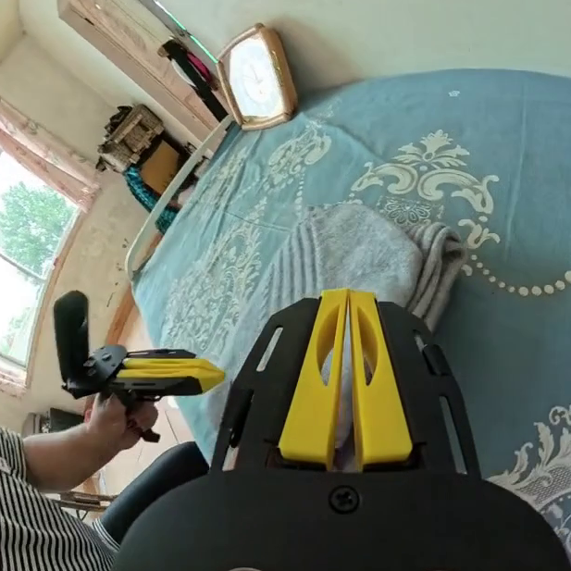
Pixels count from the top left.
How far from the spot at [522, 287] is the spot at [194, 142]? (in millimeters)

2701 mm.

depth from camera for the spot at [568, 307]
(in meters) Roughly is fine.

0.17 m.

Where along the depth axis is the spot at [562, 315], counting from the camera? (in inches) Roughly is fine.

7 in.

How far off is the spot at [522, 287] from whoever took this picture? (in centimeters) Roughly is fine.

22 cm.

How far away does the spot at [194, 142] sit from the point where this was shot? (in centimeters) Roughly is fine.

224 cm.

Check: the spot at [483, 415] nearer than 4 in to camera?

Nope.

